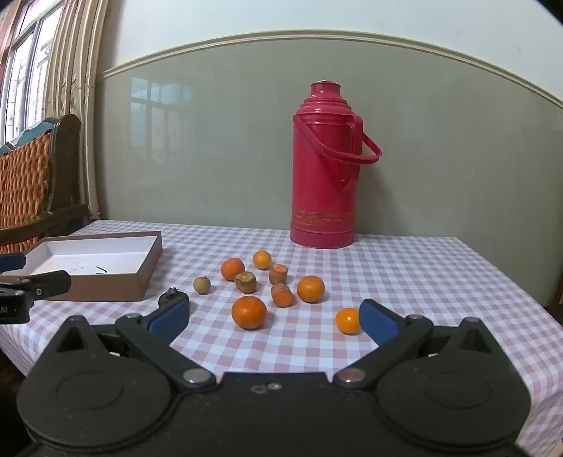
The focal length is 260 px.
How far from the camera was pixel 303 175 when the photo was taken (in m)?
0.551

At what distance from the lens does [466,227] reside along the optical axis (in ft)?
2.069

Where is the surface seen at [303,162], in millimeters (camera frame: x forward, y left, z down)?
(546, -60, -162)

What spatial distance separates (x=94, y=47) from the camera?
593 mm

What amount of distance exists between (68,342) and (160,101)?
0.828 metres

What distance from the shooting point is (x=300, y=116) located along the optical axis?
51.8cm

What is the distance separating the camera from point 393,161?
24.66 inches

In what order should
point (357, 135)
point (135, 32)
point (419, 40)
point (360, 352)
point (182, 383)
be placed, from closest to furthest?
1. point (182, 383)
2. point (360, 352)
3. point (357, 135)
4. point (419, 40)
5. point (135, 32)

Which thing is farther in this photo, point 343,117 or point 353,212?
point 353,212

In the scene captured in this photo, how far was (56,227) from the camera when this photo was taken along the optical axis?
0.632 m

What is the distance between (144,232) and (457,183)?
32.18 inches

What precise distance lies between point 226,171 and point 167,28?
1.903 feet

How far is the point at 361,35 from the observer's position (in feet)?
1.750

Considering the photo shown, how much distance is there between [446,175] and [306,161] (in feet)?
1.371

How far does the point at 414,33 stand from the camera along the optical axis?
50.8 cm

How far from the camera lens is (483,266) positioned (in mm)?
445

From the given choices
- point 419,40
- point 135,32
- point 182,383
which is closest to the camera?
point 182,383

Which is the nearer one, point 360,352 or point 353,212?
point 360,352

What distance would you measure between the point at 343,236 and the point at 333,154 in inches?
7.58

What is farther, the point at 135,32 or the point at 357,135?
the point at 135,32

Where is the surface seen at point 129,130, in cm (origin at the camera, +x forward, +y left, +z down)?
(73.0, 48.6, -36.1)

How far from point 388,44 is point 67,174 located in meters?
1.098

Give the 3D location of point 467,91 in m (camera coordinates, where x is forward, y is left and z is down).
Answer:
(0.516, -0.559, -0.426)
